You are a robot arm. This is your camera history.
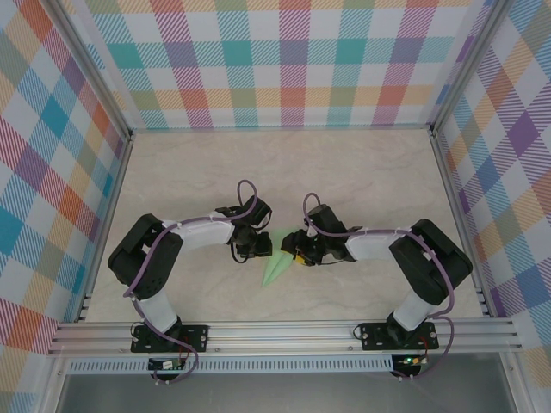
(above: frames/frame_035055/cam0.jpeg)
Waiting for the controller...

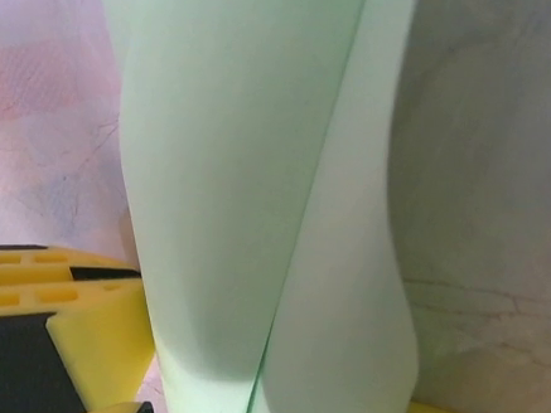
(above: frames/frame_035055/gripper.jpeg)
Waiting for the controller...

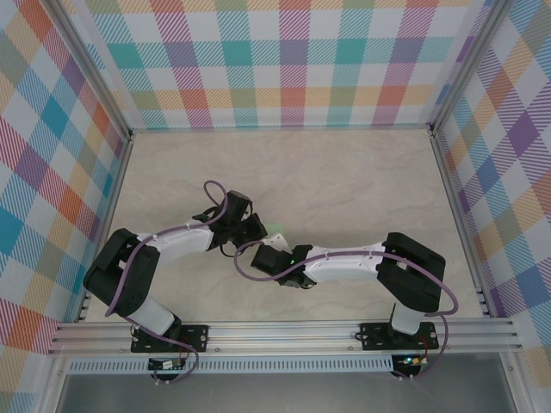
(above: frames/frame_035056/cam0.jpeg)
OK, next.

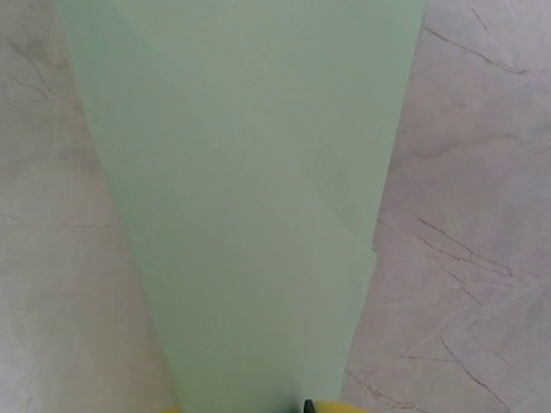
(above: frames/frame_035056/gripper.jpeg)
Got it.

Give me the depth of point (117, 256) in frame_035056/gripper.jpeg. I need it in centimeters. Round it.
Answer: 11 centimetres
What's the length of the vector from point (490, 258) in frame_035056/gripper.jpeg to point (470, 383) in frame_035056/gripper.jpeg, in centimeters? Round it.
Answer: 3 centimetres
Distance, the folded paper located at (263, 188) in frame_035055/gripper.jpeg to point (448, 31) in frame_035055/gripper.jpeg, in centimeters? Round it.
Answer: 3 centimetres
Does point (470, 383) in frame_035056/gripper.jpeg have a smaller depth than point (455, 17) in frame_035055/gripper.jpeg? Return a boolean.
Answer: false
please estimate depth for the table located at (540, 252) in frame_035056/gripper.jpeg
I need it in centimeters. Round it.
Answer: 14 centimetres
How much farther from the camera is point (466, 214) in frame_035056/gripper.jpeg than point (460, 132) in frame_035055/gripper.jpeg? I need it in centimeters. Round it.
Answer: 7 centimetres
